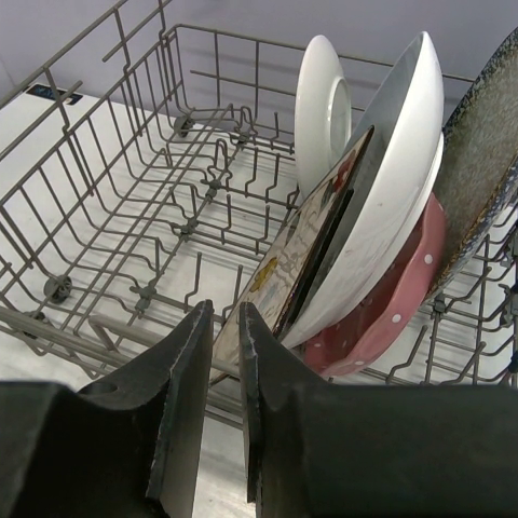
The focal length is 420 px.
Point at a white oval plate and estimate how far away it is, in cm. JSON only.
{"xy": [399, 166], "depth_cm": 19.5}
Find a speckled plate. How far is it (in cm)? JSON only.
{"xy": [498, 123], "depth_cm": 34.6}
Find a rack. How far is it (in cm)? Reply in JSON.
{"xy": [131, 204], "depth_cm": 60.5}
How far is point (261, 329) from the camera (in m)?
0.115
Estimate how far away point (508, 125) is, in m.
0.318
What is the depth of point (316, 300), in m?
0.236
